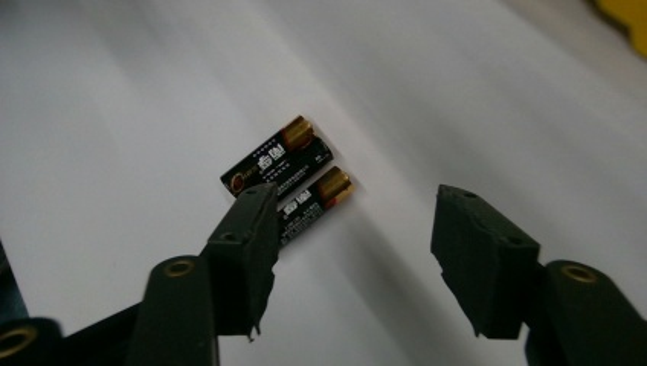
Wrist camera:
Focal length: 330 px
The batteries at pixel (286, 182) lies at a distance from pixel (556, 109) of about 132 mm.
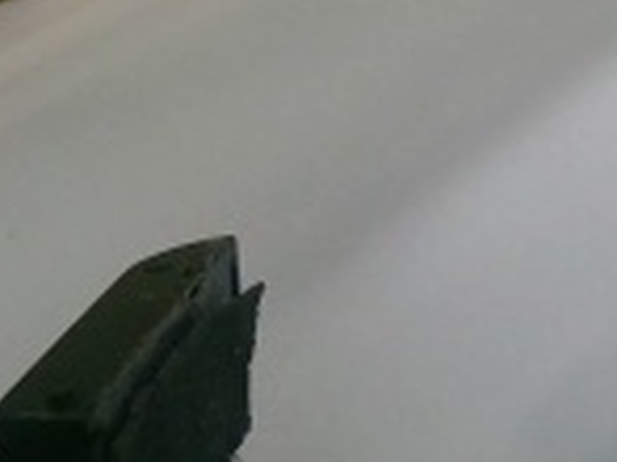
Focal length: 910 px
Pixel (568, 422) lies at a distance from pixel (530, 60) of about 97 mm.
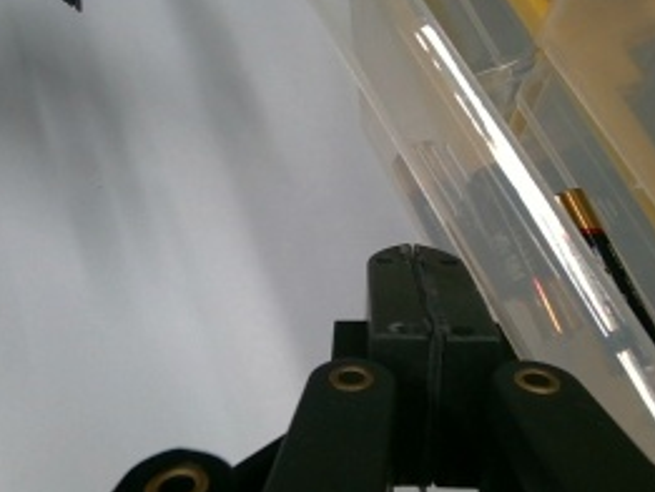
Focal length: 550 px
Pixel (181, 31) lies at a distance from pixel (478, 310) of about 308 mm.
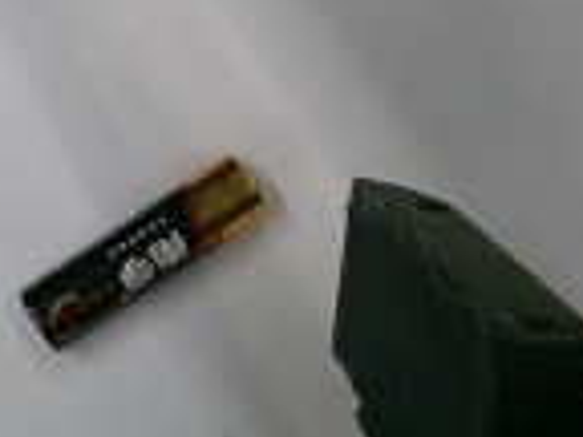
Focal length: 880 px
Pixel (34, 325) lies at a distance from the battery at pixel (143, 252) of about 32 mm.
